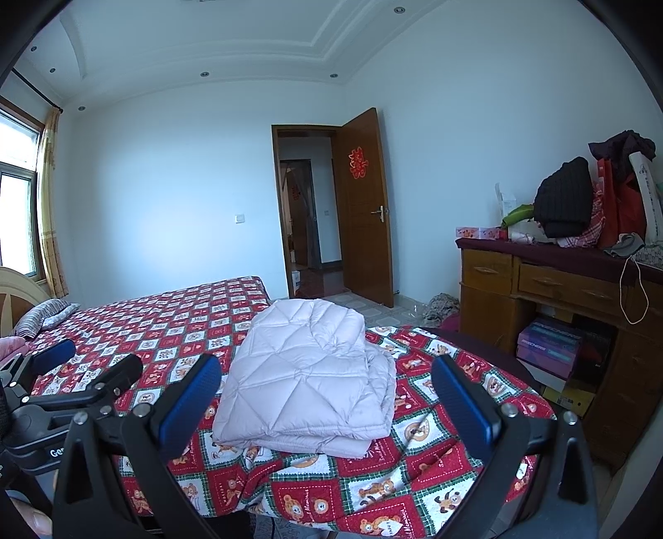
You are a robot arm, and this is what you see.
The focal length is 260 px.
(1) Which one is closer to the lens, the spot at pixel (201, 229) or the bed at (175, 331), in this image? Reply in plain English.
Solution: Going with the bed at (175, 331).
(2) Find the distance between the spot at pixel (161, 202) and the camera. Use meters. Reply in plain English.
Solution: It's 1.87 m away.
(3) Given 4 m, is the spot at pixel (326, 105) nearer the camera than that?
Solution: yes
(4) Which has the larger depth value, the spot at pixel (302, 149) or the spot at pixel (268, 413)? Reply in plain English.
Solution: It would be the spot at pixel (302, 149).
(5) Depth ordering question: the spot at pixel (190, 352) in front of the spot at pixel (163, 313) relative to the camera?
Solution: yes
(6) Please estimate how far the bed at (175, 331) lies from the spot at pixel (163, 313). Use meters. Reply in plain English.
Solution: Roughly 0.30 m in a straight line.
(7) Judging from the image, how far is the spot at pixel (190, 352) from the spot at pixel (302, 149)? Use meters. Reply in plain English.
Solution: Roughly 3.64 m in a straight line.
